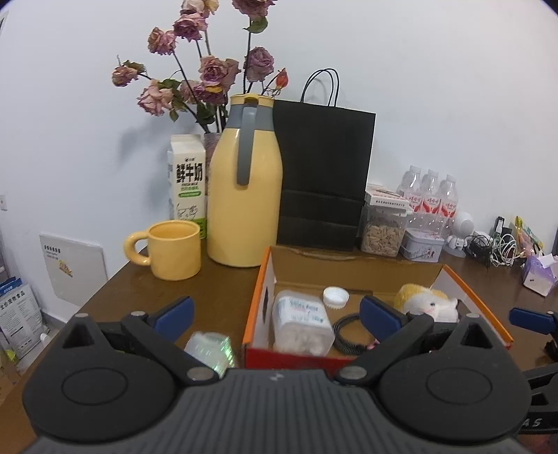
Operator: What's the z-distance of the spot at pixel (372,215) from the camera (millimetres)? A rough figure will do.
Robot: Looks like 578 mm.
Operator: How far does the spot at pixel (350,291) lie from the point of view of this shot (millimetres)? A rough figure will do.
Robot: Close to 436 mm.
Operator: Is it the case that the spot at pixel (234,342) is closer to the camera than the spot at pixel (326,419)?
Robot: no
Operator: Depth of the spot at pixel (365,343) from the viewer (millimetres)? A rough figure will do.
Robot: Depth: 317 mm.
